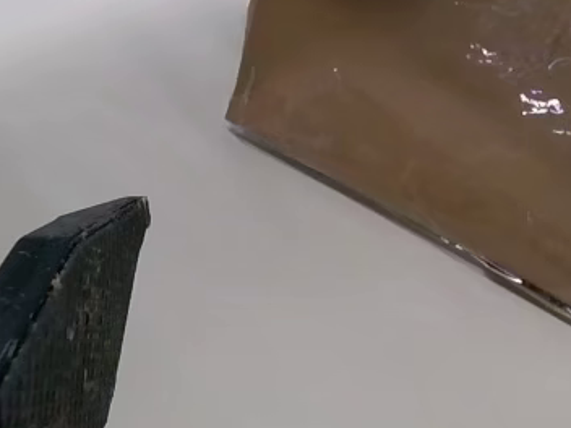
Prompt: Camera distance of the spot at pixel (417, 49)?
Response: That's 26.8 cm.

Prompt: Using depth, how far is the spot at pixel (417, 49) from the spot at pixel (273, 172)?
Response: I get 8.8 cm.

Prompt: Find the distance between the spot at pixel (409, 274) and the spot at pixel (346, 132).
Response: Best guess: 7.1 cm.

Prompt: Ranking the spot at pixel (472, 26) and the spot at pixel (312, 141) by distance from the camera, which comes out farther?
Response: The spot at pixel (312, 141) is more distant.

